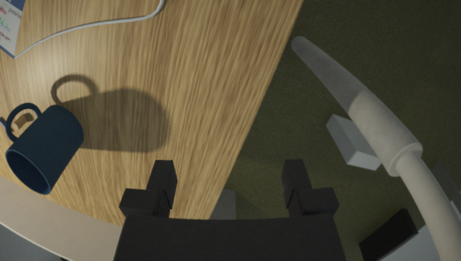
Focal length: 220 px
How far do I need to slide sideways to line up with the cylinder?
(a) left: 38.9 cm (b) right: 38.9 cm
(a)

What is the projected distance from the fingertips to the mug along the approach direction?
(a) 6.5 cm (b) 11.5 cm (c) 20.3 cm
(a)

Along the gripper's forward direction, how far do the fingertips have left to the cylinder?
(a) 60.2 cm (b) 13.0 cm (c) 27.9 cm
(b)

